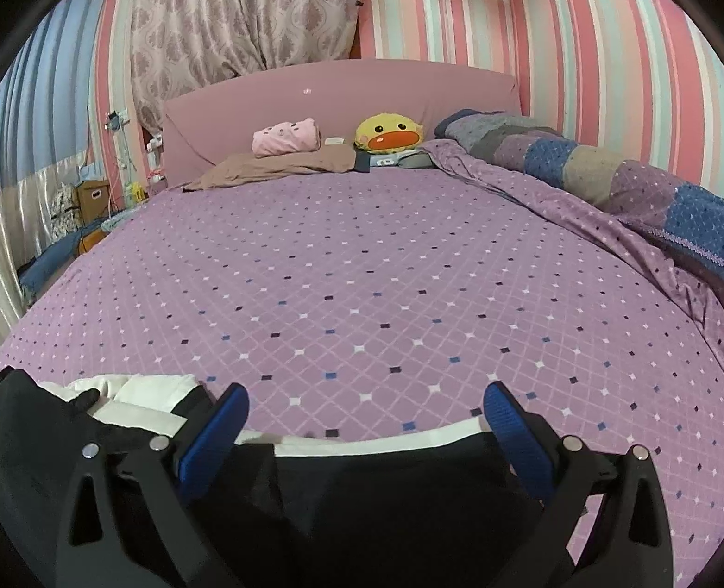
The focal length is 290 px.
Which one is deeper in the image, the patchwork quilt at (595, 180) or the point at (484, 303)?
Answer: patchwork quilt at (595, 180)
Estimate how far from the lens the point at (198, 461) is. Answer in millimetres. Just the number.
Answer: 64
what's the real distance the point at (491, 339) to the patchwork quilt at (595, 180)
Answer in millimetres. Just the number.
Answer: 509
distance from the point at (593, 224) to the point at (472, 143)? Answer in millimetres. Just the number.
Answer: 667
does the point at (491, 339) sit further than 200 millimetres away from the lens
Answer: Yes
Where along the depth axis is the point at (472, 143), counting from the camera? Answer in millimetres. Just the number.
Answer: 913
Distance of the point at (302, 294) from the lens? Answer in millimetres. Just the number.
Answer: 325
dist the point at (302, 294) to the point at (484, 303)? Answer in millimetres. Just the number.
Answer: 205
